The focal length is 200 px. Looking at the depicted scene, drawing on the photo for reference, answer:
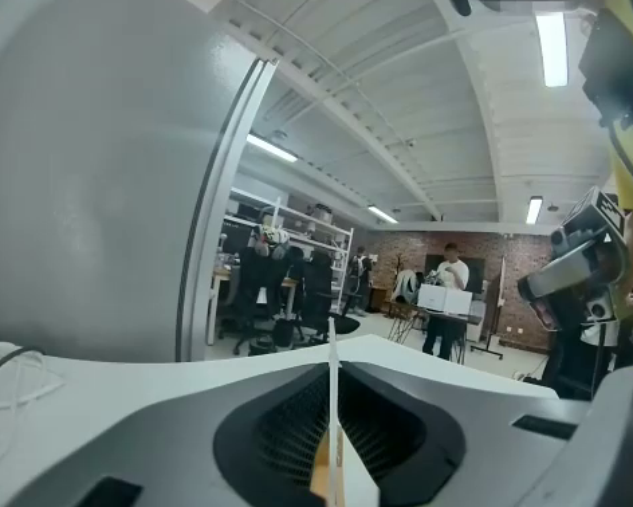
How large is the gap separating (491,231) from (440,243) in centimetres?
125.1

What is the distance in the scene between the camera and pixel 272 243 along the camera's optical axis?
180.6 cm

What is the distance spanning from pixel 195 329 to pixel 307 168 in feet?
12.82

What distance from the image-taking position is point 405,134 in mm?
2361

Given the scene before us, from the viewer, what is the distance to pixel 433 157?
2.64 metres

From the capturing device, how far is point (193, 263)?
0.39 metres

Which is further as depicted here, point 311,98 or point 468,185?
point 468,185

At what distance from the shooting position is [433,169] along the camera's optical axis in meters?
2.93

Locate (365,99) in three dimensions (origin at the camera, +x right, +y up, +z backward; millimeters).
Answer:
(520, 1765, -1970)

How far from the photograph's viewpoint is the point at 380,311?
5.01 meters

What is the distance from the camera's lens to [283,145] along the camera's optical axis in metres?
3.30

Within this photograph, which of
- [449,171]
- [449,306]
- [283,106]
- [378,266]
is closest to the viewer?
[449,306]

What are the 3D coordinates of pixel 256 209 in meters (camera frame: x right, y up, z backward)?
(-1.095, 0.798, -3.649)

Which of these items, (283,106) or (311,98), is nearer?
(311,98)

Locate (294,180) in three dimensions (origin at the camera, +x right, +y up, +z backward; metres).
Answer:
(-0.470, 1.511, -4.091)

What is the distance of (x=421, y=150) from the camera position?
2.59 m

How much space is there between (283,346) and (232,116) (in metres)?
2.26

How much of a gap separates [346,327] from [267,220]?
6.957ft

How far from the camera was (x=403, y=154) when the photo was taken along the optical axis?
2.82 m

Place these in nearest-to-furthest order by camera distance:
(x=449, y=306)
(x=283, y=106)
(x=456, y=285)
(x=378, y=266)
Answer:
(x=449, y=306) < (x=456, y=285) < (x=283, y=106) < (x=378, y=266)

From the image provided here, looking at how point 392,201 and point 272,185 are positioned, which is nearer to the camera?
point 272,185

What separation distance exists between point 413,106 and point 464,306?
90.57 inches

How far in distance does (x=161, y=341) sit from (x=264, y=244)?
1.46 m
